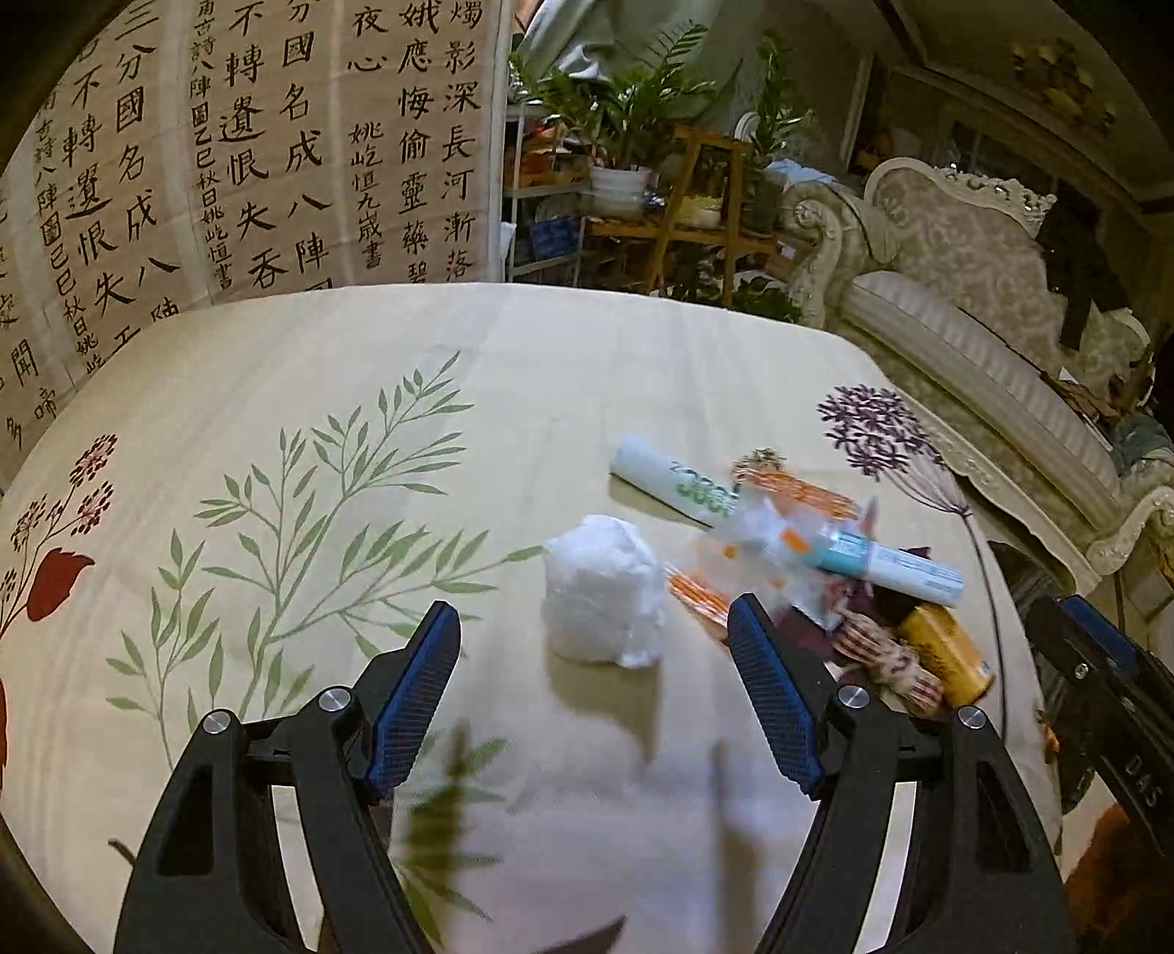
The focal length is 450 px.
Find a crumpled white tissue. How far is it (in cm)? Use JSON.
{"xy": [602, 599], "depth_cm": 12.4}
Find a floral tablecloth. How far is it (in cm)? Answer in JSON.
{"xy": [309, 382], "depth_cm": 23.0}
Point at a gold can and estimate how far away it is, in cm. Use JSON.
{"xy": [947, 650], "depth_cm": 12.9}
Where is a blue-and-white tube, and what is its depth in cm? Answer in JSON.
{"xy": [881, 562], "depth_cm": 14.9}
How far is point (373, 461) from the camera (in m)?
0.192
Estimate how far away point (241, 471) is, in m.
0.178
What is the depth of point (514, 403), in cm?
22.9
